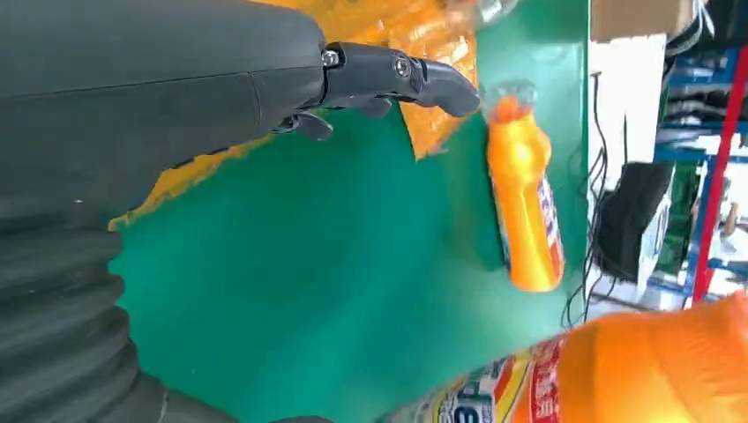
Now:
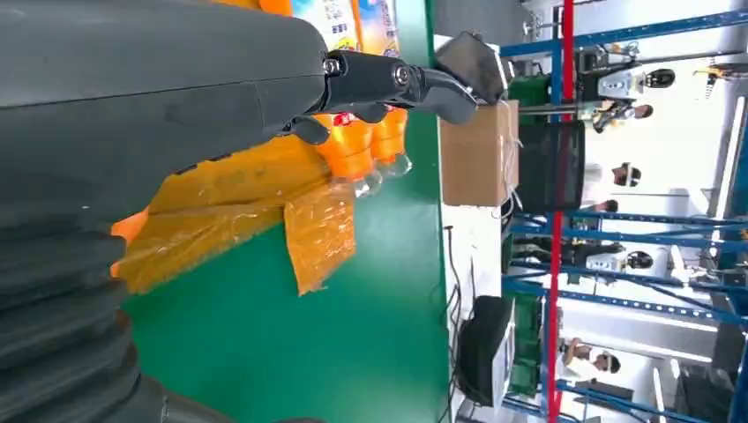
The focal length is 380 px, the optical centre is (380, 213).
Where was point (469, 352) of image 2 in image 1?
[612, 227]
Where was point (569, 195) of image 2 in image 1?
out of view
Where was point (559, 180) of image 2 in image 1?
out of view
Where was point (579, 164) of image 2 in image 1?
out of view
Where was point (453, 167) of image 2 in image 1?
out of view
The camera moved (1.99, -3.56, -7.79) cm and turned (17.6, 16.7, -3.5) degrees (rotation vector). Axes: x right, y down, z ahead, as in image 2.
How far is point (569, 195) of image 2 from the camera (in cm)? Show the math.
Match in image 1: out of view, so can't triangulate
Depth by eye ≈ 194.5 cm
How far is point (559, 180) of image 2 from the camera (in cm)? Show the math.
Match in image 1: out of view, so can't triangulate
Depth by eye ≈ 194.4 cm
